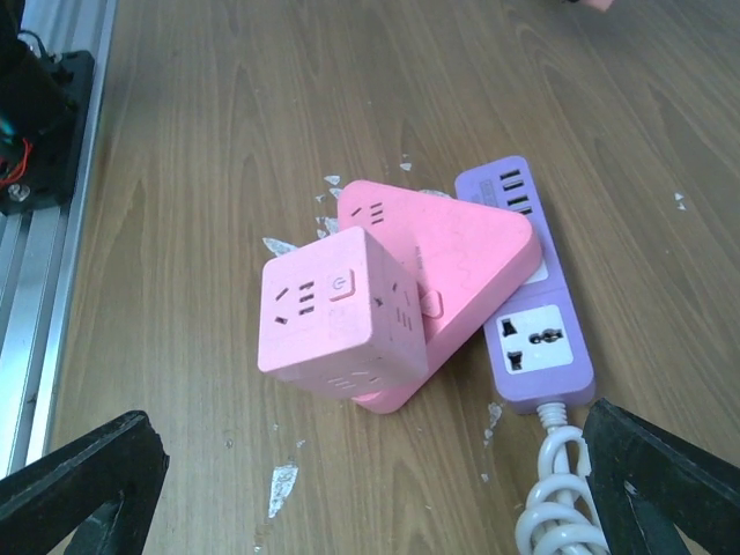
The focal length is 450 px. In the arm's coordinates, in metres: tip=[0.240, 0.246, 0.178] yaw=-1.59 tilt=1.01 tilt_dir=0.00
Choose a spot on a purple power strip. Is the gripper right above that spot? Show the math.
Purple power strip: at (540, 361)
Going straight down, the gripper lands at: (387, 505)
Offset right in the image ≈ 0.082 m
Offset up in the image ≈ 0.064 m
Image right, in the arm's axes = (cos(yaw), sin(yaw)) = (cos(-1.59), sin(-1.59)) = (-0.019, -1.000)
Image up, in the arm's axes = (-sin(yaw), cos(yaw)) = (1.000, -0.019)
Move = offset right × image right + offset up × image up = 0.082 × (-0.019, -1.000) + 0.064 × (1.000, -0.019) = (0.062, -0.083) m
New position = tip + move = (0.240, 0.246) + (0.062, -0.083) = (0.302, 0.163) m
Length of the move = √(0.062² + (-0.083)²) = 0.104 m
Lined up (within 0.02 m)? 0.104 ≥ 0.02, so no
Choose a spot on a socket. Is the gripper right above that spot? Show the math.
Socket: at (433, 234)
Going straight down, the gripper lands at: (387, 505)
Offset right in the image ≈ 0.030 m
Offset up in the image ≈ 0.137 m
Image right, in the arm's axes = (cos(yaw), sin(yaw)) = (cos(-1.59), sin(-1.59)) = (-0.019, -1.000)
Image up, in the arm's axes = (-sin(yaw), cos(yaw)) = (1.000, -0.019)
Move = offset right × image right + offset up × image up = 0.030 × (-0.019, -1.000) + 0.137 × (1.000, -0.019) = (0.136, -0.033) m
New position = tip + move = (0.240, 0.246) + (0.136, -0.033) = (0.376, 0.213) m
Length of the move = √(0.136² + (-0.033)²) = 0.140 m
Lined up (within 0.02 m)? 0.140 ≥ 0.02, so no
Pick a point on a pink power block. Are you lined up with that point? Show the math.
Pink power block: at (340, 312)
Going straight down, the gripper lands at: (387, 505)
Offset right in the image ≈ -0.016 m
Offset up in the image ≈ 0.066 m
Image right, in the arm's axes = (cos(yaw), sin(yaw)) = (cos(-1.59), sin(-1.59)) = (-0.019, -1.000)
Image up, in the arm's axes = (-sin(yaw), cos(yaw)) = (1.000, -0.019)
Move = offset right × image right + offset up × image up = -0.016 × (-0.019, -1.000) + 0.066 × (1.000, -0.019) = (0.066, 0.015) m
New position = tip + move = (0.240, 0.246) + (0.066, 0.015) = (0.306, 0.261) m
Length of the move = √(0.066² + 0.015²) = 0.068 m
Lined up (within 0.02 m)? 0.068 ≥ 0.02, so no
